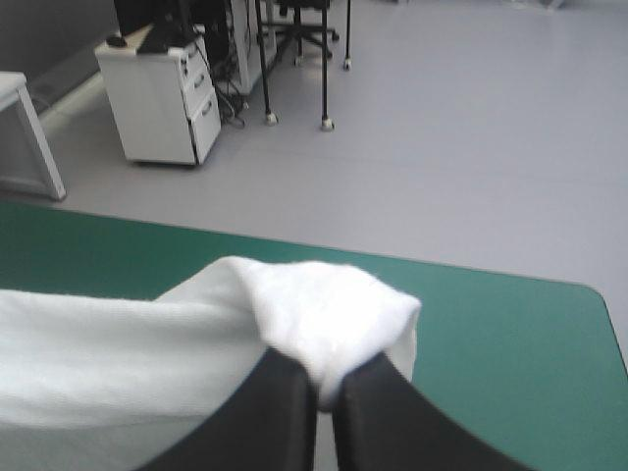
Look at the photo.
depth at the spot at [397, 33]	406 centimeters.
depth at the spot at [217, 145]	269 centimeters.
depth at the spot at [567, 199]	229 centimeters.
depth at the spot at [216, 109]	270 centimeters.
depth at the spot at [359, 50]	380 centimeters.
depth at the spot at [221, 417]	7 centimeters.
